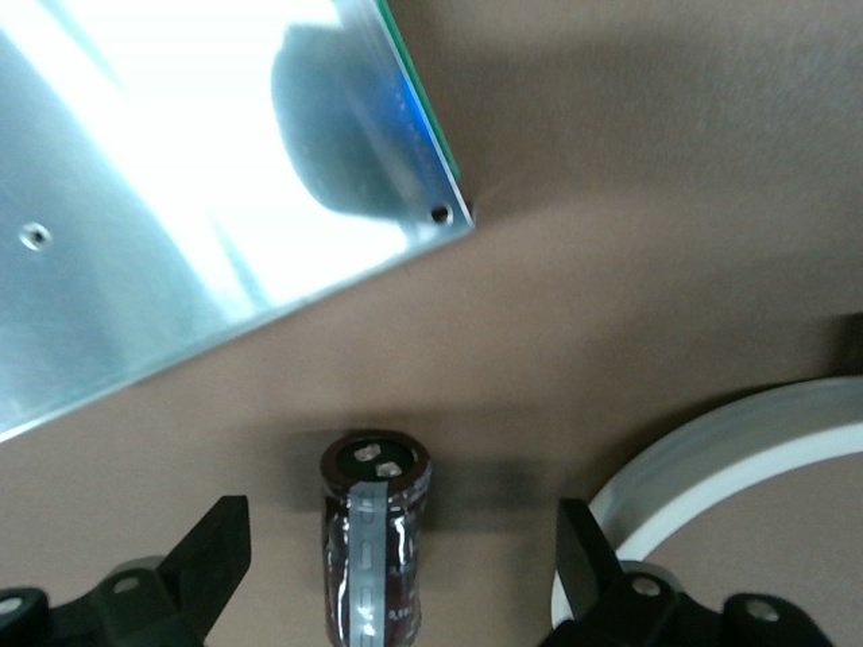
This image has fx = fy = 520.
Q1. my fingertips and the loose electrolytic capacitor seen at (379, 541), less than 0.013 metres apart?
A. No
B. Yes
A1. A

